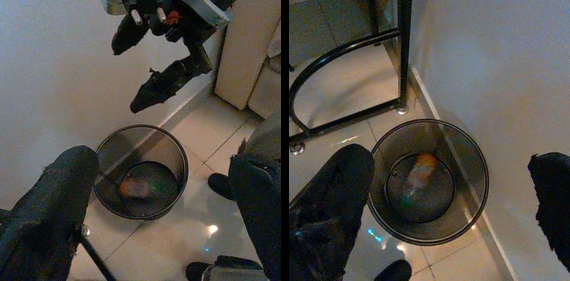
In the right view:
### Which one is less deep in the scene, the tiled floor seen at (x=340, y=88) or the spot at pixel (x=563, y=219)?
The spot at pixel (x=563, y=219) is closer to the camera.

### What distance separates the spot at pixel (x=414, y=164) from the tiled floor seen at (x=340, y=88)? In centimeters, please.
The distance is about 31.8 centimeters.

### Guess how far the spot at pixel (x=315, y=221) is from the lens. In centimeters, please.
Roughly 6.3 centimeters from the viewpoint.

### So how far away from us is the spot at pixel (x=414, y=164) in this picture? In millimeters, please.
The depth is 732 millimeters.

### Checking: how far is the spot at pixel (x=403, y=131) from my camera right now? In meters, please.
I'd say 0.582 meters.

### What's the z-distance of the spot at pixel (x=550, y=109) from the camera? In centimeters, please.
Close to 29.4 centimeters.

